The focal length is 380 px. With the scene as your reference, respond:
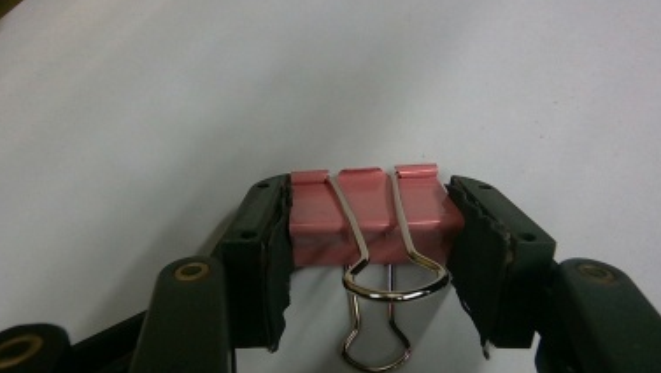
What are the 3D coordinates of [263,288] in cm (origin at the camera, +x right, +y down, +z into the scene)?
(-1.2, 1.8, 6.8)

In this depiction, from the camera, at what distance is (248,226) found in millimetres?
72

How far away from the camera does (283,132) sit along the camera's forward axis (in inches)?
4.68

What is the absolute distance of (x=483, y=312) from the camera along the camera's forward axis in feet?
0.238

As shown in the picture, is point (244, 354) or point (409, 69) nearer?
point (244, 354)

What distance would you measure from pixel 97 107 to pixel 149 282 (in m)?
0.059

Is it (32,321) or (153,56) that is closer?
(32,321)

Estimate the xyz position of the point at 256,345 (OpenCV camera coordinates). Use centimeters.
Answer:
(-1.4, 3.0, 7.2)

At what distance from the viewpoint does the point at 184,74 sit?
0.411 feet

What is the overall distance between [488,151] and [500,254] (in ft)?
0.192

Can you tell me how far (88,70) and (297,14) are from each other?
7.1cm

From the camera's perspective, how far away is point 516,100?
123mm

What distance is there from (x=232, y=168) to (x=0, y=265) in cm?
6.9

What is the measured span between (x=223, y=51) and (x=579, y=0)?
0.414 ft

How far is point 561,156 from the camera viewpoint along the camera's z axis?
0.382 ft

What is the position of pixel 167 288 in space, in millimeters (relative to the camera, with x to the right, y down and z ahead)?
(-26, 16, 60)

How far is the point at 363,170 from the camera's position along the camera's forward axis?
9.6cm

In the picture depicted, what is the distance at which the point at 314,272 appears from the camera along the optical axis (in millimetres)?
105

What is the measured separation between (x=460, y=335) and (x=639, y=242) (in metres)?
0.060

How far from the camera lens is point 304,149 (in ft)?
0.384
